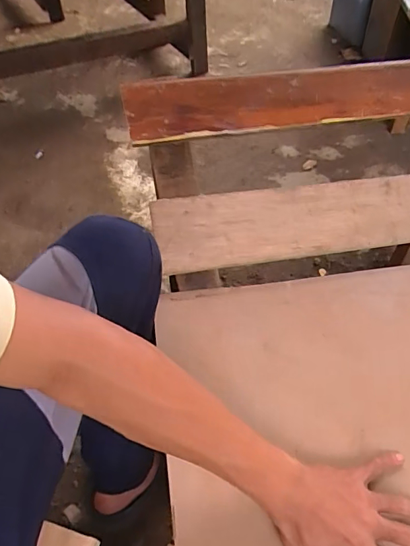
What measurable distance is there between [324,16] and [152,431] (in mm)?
2144

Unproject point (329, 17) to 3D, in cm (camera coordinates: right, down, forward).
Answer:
(56.5, -115.7, 197.6)

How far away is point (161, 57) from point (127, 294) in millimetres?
1377

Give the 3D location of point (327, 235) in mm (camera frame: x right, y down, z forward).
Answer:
(176, -54, 620)

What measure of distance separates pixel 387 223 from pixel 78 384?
48.5 cm

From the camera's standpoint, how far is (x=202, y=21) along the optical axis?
148.6 centimetres

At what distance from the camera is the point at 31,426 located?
16.36 inches

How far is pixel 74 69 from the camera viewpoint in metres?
1.584

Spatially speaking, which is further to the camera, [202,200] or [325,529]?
[202,200]

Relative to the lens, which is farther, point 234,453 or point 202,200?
point 202,200

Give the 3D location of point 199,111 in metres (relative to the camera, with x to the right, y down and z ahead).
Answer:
(-0.006, -0.224, 0.623)

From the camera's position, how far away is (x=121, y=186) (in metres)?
1.249

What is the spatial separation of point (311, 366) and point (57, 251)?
333mm

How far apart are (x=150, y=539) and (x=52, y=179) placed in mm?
923

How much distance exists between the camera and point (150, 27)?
1450mm

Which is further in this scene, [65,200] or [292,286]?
[65,200]

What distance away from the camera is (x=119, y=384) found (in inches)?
13.93

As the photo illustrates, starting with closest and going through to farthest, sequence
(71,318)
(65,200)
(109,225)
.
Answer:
1. (71,318)
2. (109,225)
3. (65,200)

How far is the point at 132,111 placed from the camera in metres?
0.605

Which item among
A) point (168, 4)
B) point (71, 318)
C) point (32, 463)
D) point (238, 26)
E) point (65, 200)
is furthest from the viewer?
point (168, 4)

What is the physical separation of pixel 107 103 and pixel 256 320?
1.102 m

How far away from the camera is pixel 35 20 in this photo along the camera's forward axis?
180.6 centimetres

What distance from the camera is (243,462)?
0.393 meters
